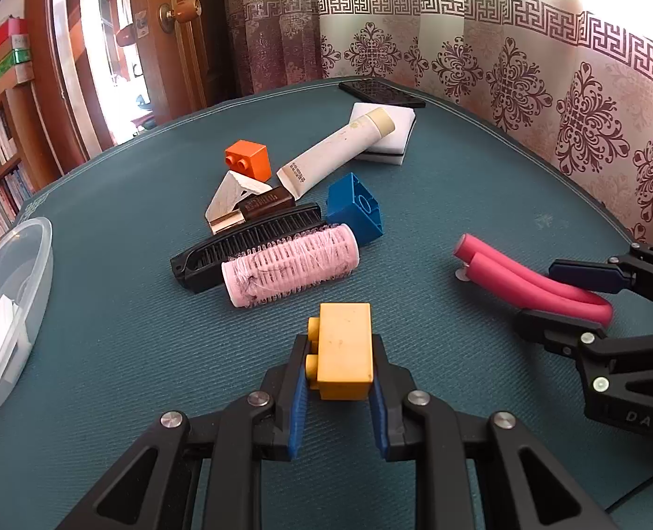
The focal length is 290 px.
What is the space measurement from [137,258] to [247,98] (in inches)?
15.21

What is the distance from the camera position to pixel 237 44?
577mm

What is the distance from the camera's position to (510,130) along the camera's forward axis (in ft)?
1.028

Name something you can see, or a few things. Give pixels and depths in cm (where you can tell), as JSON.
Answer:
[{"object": "blue brick", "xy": [356, 207], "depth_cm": 15.6}, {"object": "black comb", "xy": [248, 240]}, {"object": "white sponge", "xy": [389, 137], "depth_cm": 21.4}, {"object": "yellow brick", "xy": [344, 351], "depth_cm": 9.7}, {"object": "white tube", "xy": [337, 151], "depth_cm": 20.5}, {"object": "pink hair roller", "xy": [290, 264], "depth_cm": 14.3}]

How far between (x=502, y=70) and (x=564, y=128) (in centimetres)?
12.5

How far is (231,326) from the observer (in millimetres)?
145

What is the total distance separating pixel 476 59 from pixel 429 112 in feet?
0.500

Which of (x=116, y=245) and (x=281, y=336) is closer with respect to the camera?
(x=281, y=336)

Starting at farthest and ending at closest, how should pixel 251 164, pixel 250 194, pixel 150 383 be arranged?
pixel 251 164
pixel 250 194
pixel 150 383

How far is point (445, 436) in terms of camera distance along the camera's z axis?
6.0 centimetres

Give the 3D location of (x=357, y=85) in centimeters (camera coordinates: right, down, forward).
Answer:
(5.1, -31.2, 42.8)

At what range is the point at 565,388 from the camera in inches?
4.09

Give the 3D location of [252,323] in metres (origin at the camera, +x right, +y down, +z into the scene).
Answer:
(-0.039, 0.030, 0.146)

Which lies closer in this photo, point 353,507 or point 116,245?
point 353,507

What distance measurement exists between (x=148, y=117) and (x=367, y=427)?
9.942 feet

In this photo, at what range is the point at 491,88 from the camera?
32.5cm

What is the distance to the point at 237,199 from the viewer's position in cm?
18.6

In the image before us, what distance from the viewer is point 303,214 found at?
18.3 cm
